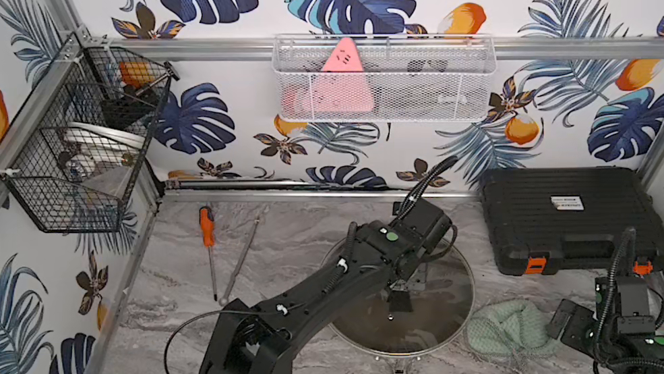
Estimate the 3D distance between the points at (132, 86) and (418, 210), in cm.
63.1
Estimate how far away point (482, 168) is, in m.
1.22
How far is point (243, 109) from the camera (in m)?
1.09
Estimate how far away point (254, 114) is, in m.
1.10
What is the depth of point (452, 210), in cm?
121.5
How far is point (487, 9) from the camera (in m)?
0.91
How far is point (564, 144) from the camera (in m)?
1.16
